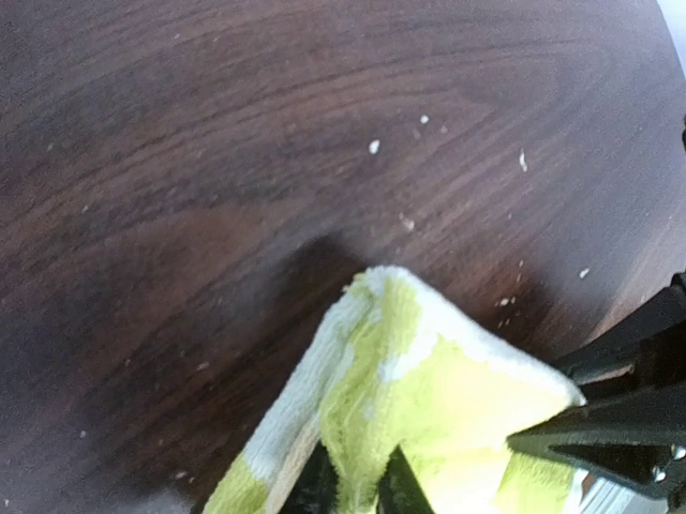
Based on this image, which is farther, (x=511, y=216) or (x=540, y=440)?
(x=511, y=216)

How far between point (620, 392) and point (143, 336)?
0.581 ft

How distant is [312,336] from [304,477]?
3.9 centimetres

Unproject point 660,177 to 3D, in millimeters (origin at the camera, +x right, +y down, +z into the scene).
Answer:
(236, -69, 200)

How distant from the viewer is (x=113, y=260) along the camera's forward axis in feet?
0.247

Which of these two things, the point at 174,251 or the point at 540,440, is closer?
the point at 174,251

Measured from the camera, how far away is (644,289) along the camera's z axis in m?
0.192

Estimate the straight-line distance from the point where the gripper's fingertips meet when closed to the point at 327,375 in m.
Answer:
0.025

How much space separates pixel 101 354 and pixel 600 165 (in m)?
0.225

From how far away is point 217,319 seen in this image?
3.44 inches

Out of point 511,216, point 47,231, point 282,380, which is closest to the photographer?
point 47,231

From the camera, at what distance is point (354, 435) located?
0.071 meters

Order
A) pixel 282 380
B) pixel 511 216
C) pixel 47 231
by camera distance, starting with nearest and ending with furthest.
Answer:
pixel 47 231 < pixel 282 380 < pixel 511 216

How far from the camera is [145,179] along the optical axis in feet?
0.253

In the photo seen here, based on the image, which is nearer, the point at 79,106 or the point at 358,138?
the point at 79,106

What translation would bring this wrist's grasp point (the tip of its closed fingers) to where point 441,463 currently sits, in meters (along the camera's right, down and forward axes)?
(0.025, 0.005, 0.002)

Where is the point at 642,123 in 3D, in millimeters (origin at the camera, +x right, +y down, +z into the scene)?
(205, -102, 183)

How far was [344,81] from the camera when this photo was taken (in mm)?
96

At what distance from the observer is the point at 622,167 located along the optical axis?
6.60 inches

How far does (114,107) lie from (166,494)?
4.27 inches

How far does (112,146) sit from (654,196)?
30.3cm

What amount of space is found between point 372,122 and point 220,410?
0.304 ft

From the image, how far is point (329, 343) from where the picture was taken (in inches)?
3.83

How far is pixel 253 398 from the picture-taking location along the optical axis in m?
0.093

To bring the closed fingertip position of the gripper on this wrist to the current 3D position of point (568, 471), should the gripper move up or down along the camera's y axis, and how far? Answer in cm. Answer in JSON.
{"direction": "down", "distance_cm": 2.6}

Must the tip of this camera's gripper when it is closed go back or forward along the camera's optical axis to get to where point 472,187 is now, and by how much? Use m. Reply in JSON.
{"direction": "forward", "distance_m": 0.024}

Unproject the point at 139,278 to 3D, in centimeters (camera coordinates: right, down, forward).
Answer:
(-5.2, 0.3, 7.9)
